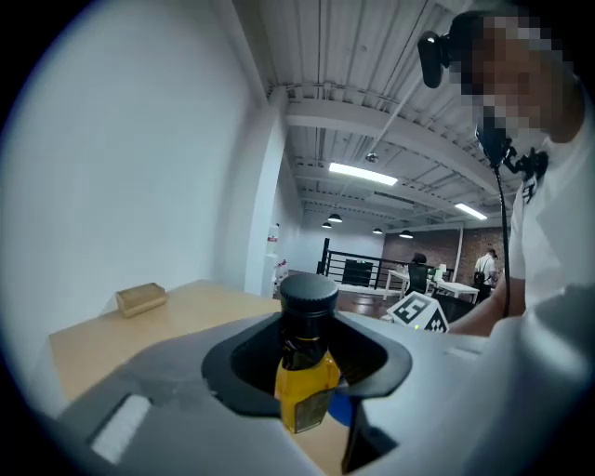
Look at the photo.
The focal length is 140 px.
The camera sees pixel (265, 117) at a depth of 1.18m.
The camera sees pixel (306, 191) at a depth of 4.40m.
The camera sees pixel (352, 157) at a depth of 2.51m.
The camera sees pixel (201, 193) at a depth of 0.82m.
The camera sees pixel (381, 297) at a depth of 3.05m.
